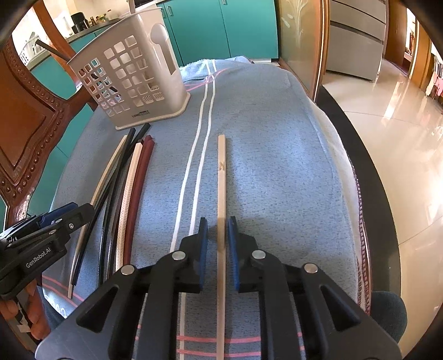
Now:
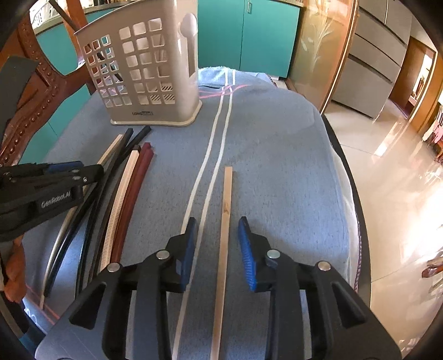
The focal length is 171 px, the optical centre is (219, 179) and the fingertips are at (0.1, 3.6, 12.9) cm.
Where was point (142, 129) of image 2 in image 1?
[142, 127]
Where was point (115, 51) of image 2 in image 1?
[105, 69]
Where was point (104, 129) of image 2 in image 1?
[110, 136]
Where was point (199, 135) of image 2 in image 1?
[190, 120]
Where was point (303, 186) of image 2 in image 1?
[285, 140]
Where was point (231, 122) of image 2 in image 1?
[215, 103]
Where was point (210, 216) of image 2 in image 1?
[203, 179]
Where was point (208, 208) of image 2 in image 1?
[202, 172]
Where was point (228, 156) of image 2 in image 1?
[214, 129]
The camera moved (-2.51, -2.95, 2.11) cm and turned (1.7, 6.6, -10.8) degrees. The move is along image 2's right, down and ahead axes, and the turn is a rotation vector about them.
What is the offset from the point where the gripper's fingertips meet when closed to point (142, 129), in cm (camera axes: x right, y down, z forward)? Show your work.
Match in image 1: (142, 127)
Lens distortion: too large to triangulate
Depth by eye ≈ 19.1 cm
Right of the camera ≈ -9.6 cm
Down from the camera ≈ -6.3 cm
Offset = (right, down, depth) - fingertips = (-9.6, -6.3, 19.1) - (0.1, 3.6, 12.9) = (-9.7, -9.9, 6.2) cm
Between the fingers? no
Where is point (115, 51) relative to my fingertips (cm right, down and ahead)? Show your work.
Match in image 1: (105, 69)
Lens distortion: too large to triangulate
Depth by eye ≈ 11.5 cm
Right of the camera ≈ -10.9 cm
Down from the camera ≈ -13.5 cm
Offset = (right, down, depth) - fingertips = (-10.9, -13.5, 11.5) - (0.1, 3.6, 12.9) = (-11.0, -17.1, -1.4) cm
Between the fingers? no
